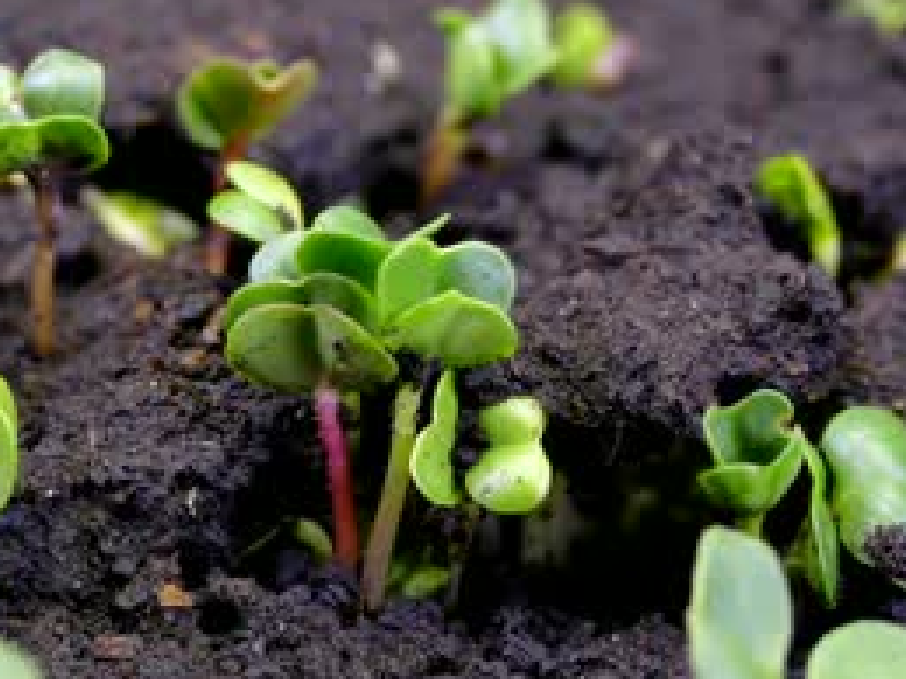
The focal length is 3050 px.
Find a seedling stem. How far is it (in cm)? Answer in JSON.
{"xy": [390, 495], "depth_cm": 31.1}
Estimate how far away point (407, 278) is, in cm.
29.8
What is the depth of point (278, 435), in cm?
32.6
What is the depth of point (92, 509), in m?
0.32
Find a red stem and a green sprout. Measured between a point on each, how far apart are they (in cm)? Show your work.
Red stem: at (337, 474), depth ≈ 31.6 cm
Green sprout: at (362, 348), depth ≈ 29.8 cm
Gap across the image ≈ 1.3 cm
Depth gap = 31.6 - 29.8 = 1.8 cm
Total distance = √(gap across the image² + depth gap²) = √(1.3² + 1.8²) = 2.2 cm
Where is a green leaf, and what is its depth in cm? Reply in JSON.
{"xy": [739, 624], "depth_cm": 27.0}
